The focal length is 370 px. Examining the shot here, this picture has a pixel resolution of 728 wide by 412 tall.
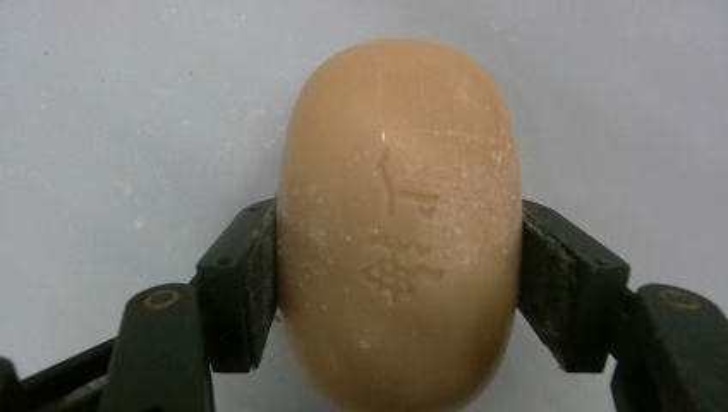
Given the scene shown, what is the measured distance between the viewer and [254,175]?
0.363 ft

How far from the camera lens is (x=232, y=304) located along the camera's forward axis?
0.218 ft

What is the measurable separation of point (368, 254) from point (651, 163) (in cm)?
10.1

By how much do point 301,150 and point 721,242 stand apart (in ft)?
0.43

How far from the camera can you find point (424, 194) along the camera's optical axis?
72mm

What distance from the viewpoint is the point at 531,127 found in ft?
0.37

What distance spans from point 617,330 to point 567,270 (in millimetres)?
13

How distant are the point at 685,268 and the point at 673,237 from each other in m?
0.01

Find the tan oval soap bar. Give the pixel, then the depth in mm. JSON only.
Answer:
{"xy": [399, 225], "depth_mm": 72}

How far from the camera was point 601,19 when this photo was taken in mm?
114

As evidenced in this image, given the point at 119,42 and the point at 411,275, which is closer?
the point at 411,275

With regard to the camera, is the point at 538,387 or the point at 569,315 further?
the point at 538,387

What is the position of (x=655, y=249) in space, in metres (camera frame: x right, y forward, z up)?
(0.091, 0.115, -0.014)

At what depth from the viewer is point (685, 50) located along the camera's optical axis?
11.5 cm

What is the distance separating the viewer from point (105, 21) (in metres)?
0.11

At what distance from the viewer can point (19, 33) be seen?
0.11 m

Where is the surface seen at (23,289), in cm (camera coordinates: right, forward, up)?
(-9.9, 10.8, -2.4)
